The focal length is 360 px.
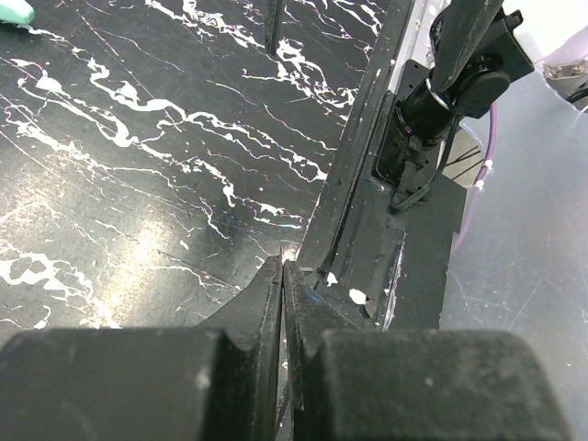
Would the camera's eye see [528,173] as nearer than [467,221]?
No

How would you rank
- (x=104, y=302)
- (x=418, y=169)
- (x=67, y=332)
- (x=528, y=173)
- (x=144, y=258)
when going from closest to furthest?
(x=67, y=332) → (x=104, y=302) → (x=144, y=258) → (x=418, y=169) → (x=528, y=173)

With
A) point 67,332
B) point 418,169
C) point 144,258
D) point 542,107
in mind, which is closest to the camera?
point 67,332

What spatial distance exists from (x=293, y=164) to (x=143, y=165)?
13.7cm

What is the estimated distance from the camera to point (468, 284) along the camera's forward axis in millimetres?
367

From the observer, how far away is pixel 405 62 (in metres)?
0.467

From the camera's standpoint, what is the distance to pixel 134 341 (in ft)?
0.109

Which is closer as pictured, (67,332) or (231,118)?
(67,332)

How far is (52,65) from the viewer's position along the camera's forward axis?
12.20 inches

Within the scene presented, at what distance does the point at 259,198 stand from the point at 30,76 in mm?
218

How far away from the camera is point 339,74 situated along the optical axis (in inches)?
16.61

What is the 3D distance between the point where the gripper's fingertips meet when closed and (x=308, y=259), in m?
0.176

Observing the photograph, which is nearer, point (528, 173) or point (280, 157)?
point (280, 157)

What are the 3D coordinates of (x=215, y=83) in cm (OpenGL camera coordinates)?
(-7.2, 14.0, -35.9)

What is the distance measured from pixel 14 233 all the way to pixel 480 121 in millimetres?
526

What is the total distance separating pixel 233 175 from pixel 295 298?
243 mm

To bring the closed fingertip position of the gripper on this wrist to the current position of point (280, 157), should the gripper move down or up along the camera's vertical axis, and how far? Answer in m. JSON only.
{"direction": "up", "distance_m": 0.082}

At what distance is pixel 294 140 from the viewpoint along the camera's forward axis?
0.364m

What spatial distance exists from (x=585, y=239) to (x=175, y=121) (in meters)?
0.515

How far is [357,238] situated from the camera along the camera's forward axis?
0.349 meters

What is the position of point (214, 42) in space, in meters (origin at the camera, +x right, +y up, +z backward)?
(-0.077, 0.191, -0.378)

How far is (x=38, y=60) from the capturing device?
1.010ft

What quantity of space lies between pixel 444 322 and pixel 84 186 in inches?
13.28

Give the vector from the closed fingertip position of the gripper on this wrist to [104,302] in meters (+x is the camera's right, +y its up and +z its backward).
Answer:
(-0.129, -0.039, -0.106)

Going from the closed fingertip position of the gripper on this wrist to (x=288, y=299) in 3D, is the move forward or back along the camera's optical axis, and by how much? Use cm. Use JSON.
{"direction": "back", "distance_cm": 4.9}

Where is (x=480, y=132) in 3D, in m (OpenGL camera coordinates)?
(0.253, 0.119, -0.468)

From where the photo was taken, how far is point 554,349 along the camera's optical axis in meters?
0.372
